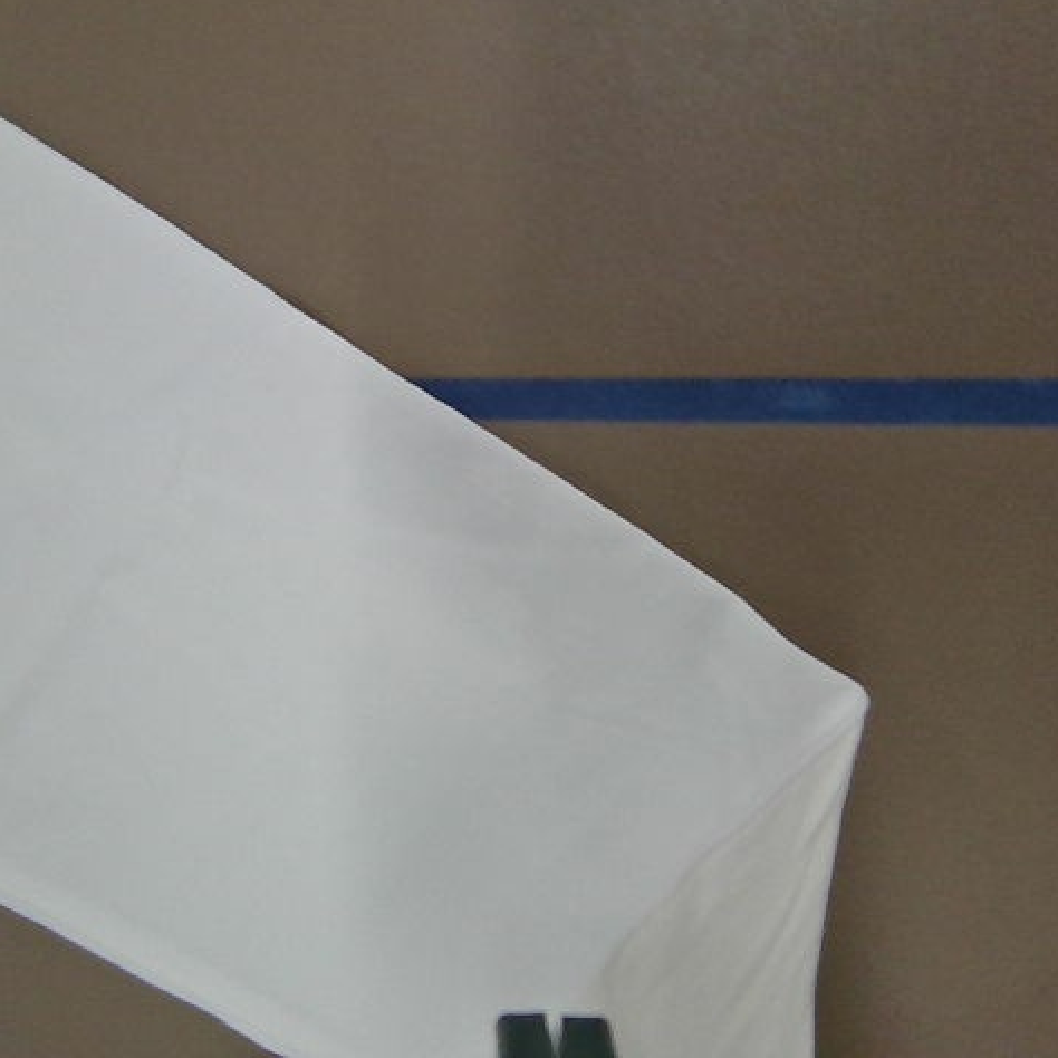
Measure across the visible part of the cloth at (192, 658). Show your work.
Real size ≈ 17.7 cm
Edge pixels: (32, 916), (375, 365)
Apparent size = √((375 - 32)² + (916 - 365)²) = 649 px
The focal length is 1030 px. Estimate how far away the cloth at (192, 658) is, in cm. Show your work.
Depth = focal length × real size / apparent size = 1030 × 17.7 / 649 = 28.1 cm
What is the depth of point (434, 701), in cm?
25.4
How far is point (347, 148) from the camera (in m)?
0.252
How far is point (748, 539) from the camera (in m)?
0.235
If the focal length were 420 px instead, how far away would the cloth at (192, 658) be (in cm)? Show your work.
Depth = focal length × real size / apparent size = 420 × 17.7 / 649 = 11.5 cm
